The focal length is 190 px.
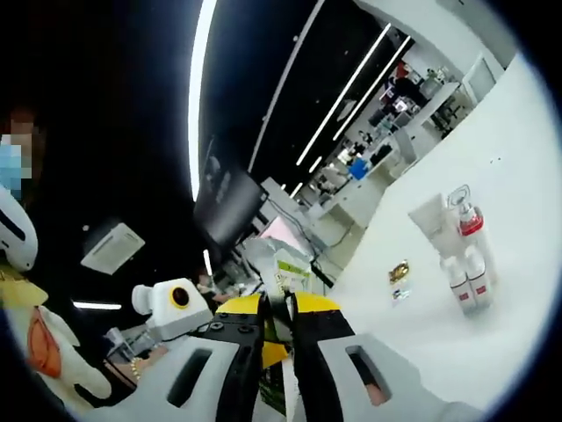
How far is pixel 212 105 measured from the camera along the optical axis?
202.2cm

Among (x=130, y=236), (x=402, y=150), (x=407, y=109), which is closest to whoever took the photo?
(x=402, y=150)

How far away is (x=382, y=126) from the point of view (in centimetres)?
446.1

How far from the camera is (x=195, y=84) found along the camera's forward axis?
1.315 meters

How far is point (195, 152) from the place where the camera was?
2084 millimetres

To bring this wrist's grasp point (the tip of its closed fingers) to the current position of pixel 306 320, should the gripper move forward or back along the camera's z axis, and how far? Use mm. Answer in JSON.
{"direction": "back", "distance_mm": 50}

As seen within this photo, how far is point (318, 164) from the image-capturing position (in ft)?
17.145

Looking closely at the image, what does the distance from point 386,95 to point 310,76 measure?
7.941ft

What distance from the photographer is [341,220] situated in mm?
3907

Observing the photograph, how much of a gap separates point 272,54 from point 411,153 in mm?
2180

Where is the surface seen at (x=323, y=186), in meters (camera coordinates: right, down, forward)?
(1.257, -0.705, 5.009)

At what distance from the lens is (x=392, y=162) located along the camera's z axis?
225.9cm

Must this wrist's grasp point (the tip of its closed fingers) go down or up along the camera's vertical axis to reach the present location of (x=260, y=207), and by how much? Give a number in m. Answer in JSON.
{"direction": "up", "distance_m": 0.076}

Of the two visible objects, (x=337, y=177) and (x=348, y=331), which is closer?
(x=348, y=331)

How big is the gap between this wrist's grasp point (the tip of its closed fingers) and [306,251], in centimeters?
68.0

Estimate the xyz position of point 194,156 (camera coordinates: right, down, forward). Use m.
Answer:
(-1.066, -0.707, 2.136)

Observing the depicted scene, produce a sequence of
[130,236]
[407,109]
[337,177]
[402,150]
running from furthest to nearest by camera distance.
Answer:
[337,177]
[407,109]
[130,236]
[402,150]

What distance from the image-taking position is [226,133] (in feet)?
8.825

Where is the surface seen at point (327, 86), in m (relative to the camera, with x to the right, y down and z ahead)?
(1.138, -2.867, 3.433)

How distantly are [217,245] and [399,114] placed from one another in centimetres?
416.3

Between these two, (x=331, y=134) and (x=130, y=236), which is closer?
(x=130, y=236)

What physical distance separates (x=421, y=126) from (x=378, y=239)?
1903 mm

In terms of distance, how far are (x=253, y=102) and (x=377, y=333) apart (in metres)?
3.024

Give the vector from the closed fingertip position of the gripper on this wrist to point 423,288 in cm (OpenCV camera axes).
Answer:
(28.8, 10.2, 14.3)

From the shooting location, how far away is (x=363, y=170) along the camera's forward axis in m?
2.605

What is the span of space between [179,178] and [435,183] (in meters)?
2.947

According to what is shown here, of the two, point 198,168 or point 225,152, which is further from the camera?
point 198,168
